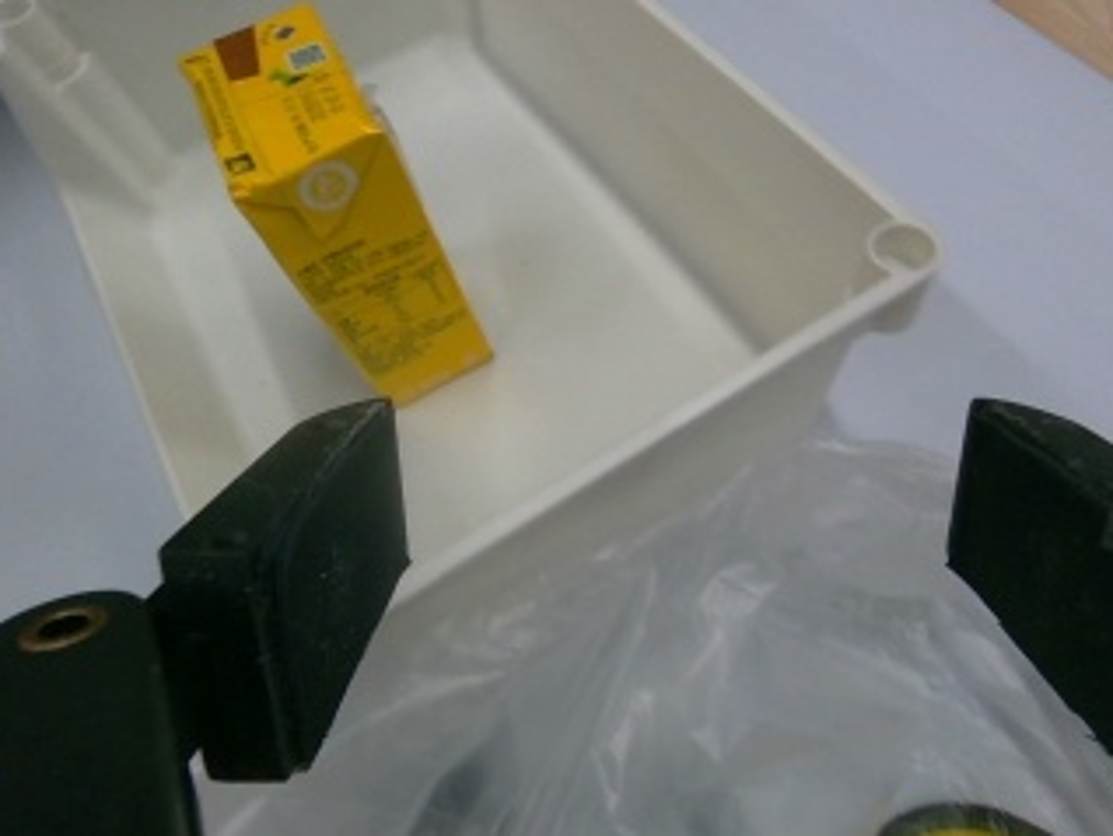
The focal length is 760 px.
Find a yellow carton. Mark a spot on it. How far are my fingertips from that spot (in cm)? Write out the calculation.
Where the fingertips would meet: at (695, 463), depth ≈ 11.2 cm
Yellow carton: at (323, 197), depth ≈ 19.0 cm
Ahead = object depth - fingertip depth = 19.0 - 11.2 = 7.8 cm
Right of the fingertips ≈ -8.7 cm
Down from the fingertips ≈ -6.2 cm
Total distance = √(ahead² + right² + down²) = √(7.8² + (-8.7)² + (-6.2)²) = 13.2 cm
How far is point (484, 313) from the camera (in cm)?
28.8
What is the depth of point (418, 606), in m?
0.16
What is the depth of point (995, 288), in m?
0.28
